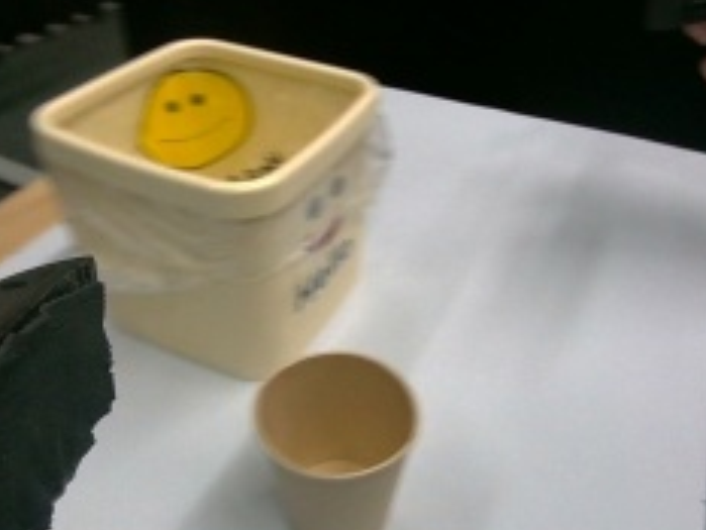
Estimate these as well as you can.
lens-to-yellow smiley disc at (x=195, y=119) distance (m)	0.47
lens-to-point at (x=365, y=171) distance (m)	0.42
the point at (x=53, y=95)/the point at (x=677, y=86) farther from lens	point at (x=53, y=95)
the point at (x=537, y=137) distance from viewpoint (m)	0.66
